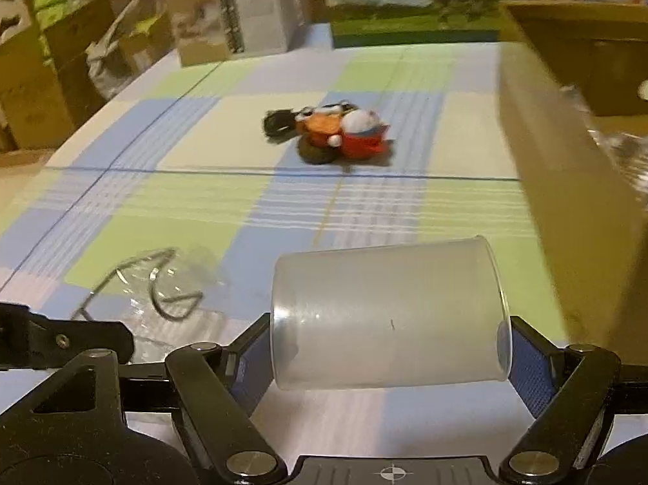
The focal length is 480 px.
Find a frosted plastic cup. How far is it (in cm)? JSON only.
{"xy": [412, 314], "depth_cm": 12.6}
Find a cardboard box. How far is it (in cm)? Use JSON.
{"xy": [237, 9], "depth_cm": 64.6}
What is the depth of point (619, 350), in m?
0.208
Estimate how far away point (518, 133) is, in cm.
38.7
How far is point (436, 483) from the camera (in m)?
0.054
